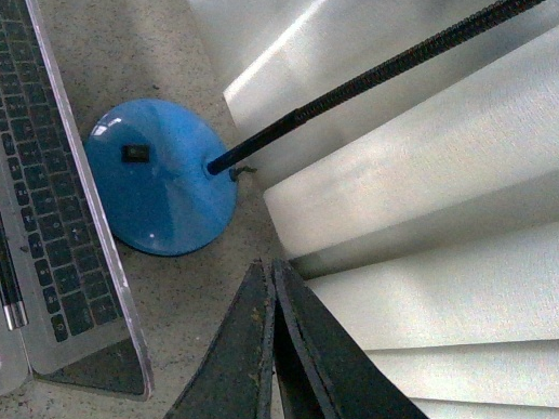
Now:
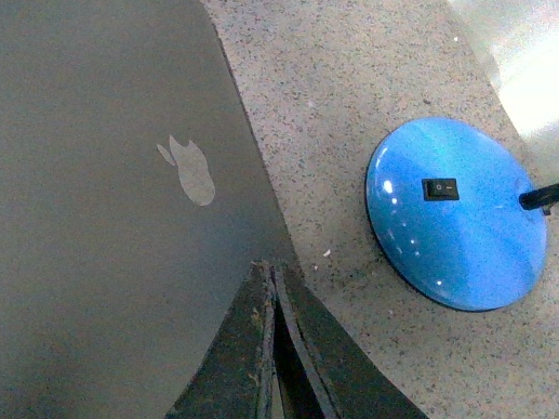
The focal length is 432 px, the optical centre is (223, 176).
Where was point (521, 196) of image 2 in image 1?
[209, 164]
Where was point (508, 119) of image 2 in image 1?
[227, 108]
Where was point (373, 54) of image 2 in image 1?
[112, 42]
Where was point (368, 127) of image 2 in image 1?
[94, 102]
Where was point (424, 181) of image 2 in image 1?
[122, 146]
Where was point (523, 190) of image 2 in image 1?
[212, 159]
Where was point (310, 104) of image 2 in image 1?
hidden
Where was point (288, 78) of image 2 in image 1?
hidden
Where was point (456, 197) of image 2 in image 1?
[147, 160]
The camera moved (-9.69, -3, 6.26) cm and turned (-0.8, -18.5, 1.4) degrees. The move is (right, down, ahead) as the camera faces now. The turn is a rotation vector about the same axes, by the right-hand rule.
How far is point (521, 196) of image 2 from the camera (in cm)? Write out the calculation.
Same point in image 1: (209, 164)
Lens distortion: small
With the camera's turn undone = (209, 164) rotated by (0.8, 18.5, -1.4) degrees = (352, 156)
Shift in x = 352 − 521 = -169 px
Pixels from centre = 352 − 223 = 129 px
Depth = (focal length × move right − pixels from centre × move ahead) ÷ shift = (432 × (-9.69) − 129 × 6.26) ÷ (-169) = (-4186.08 − 807.54) ÷ (-169) = -4993.62 ÷ (-169) = 29.5 cm
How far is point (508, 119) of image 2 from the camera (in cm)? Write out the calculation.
Same point in image 1: (227, 108)
Lens distortion: small
With the camera's turn undone = (227, 108) rotated by (0.8, 18.5, -1.4) degrees = (370, 96)
Shift in x = 370 − 508 = -138 px
Pixels from centre = 370 − 223 = 147 px
Depth = (focal length × move right − pixels from centre × move ahead) ÷ shift = (432 × (-9.69) − 147 × 6.26) ÷ (-138) = (-4186.08 − 920.22) ÷ (-138) = -5106.3 ÷ (-138) = 37.0 cm
